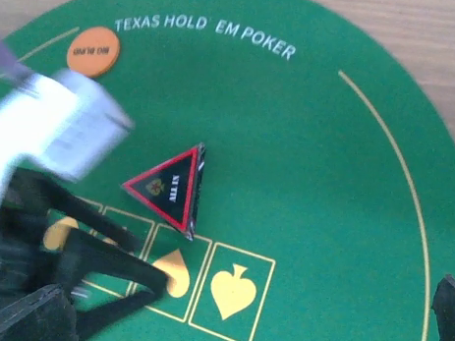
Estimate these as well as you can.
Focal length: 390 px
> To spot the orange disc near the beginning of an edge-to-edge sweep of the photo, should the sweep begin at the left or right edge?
left
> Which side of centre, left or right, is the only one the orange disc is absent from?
right
